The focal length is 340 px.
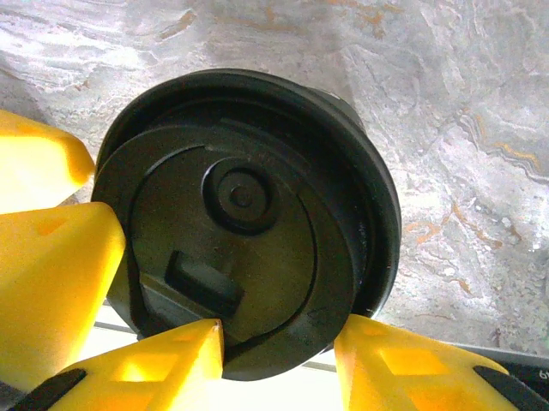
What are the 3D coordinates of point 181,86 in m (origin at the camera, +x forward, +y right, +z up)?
(0.077, -0.022, 0.028)

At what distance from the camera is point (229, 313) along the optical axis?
9.0cm

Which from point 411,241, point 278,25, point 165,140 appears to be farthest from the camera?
point 411,241

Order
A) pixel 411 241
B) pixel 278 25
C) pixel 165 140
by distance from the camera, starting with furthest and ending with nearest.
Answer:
1. pixel 411 241
2. pixel 278 25
3. pixel 165 140

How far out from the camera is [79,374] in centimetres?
6.2

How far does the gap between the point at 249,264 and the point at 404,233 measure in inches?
5.45

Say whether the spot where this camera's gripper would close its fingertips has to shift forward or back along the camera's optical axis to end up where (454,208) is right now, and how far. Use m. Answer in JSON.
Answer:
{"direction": "forward", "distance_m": 0.087}

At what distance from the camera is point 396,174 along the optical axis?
0.594 ft

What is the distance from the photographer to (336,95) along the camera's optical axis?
0.173 meters

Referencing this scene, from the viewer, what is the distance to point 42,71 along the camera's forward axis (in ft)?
0.717

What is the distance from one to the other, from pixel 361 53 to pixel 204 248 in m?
0.130

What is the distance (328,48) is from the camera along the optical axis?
0.543 ft

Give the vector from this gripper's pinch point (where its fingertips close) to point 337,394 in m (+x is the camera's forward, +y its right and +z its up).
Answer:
(0.171, 0.048, -0.114)

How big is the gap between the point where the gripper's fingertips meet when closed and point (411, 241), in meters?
0.129

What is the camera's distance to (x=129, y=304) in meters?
0.096

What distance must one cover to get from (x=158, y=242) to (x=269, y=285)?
3.2 centimetres

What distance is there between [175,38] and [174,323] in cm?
15.7

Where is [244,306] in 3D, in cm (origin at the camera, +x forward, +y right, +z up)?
(8.7, -0.8, -2.6)

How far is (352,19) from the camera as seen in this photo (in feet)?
0.516

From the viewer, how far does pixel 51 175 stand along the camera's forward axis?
0.334 ft

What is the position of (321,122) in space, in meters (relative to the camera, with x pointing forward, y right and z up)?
(0.075, 0.010, 0.019)

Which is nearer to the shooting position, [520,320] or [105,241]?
[105,241]

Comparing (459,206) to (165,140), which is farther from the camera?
(459,206)

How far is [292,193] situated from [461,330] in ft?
0.644

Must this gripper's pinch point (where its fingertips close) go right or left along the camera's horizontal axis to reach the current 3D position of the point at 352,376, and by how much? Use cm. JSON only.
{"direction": "right", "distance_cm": 1.7}

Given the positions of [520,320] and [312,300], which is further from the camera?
[520,320]
